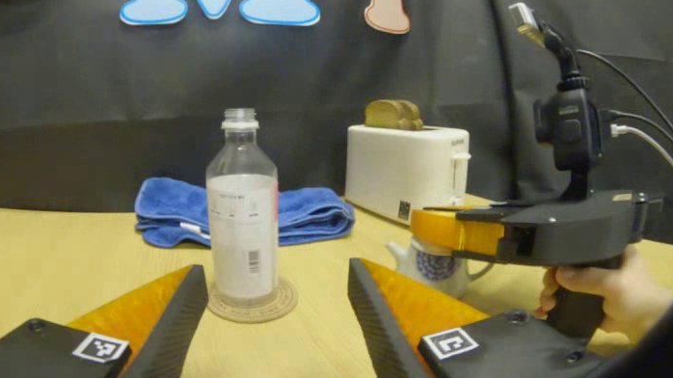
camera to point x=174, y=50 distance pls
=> Approx. 44.8 cm
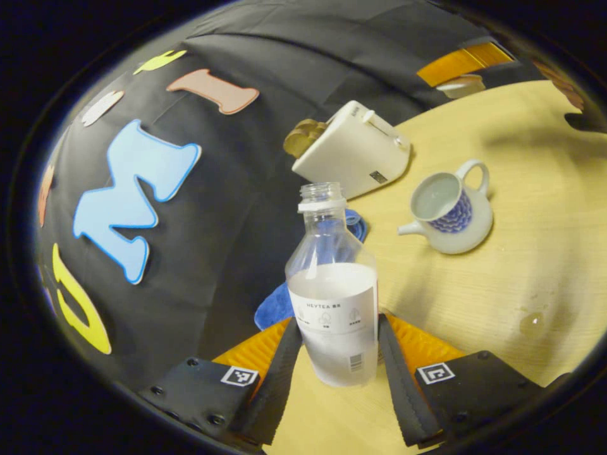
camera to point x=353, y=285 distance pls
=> Approx. 11.2 cm
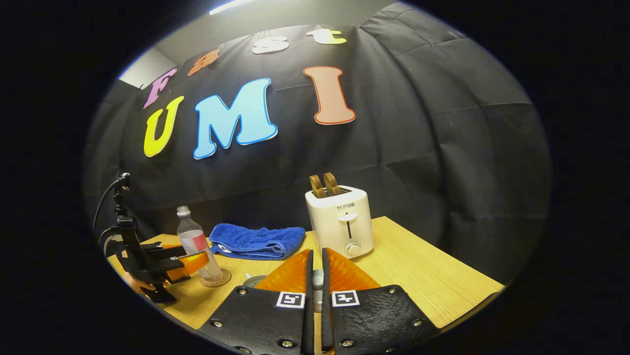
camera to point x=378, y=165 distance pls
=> Approx. 53.3 cm
